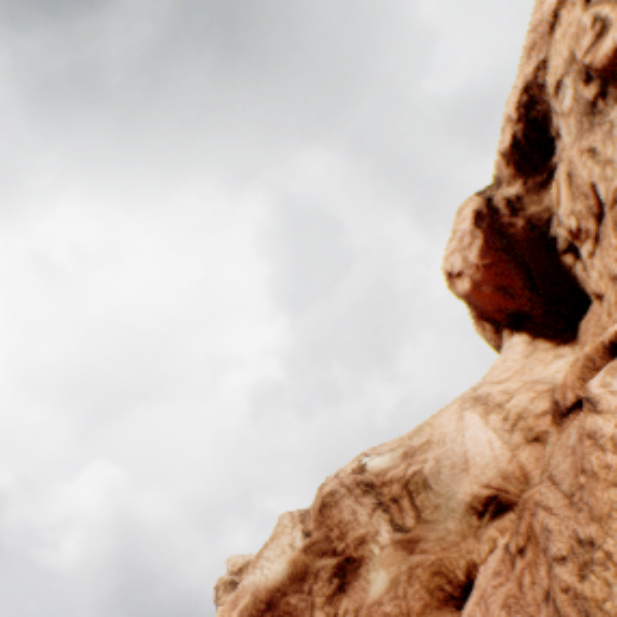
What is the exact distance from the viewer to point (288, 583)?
19596 millimetres

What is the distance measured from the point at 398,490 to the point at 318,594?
3.83 meters

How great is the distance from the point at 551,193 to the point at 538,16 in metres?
5.35

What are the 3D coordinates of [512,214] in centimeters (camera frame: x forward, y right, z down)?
(2054, 509, -215)

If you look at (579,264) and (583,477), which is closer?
(583,477)

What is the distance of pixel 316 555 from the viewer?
772 inches

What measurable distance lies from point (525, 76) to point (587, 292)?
6.08 metres

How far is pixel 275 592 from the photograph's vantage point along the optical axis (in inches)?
772

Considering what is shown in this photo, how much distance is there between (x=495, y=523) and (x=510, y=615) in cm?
522

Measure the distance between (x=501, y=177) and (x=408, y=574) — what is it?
11.1 m

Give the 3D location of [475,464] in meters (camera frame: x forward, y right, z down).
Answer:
(18.02, 4.07, 4.08)

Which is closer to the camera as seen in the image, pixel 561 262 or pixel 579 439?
pixel 579 439

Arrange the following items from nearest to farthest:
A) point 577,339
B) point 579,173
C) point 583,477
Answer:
1. point 583,477
2. point 579,173
3. point 577,339

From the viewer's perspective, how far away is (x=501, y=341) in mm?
20769

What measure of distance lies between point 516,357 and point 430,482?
392 centimetres

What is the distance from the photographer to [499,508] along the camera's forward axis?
58.5 feet

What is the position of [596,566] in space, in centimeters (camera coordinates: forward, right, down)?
(965, 379, 354)

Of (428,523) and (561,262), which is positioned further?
(561,262)

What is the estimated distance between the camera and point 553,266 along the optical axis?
20142mm

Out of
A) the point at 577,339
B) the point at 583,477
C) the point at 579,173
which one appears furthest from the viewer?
the point at 577,339

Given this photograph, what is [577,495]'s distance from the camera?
10.7 m

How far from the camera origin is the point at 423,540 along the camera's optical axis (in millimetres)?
18072

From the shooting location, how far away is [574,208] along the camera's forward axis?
18.4 metres
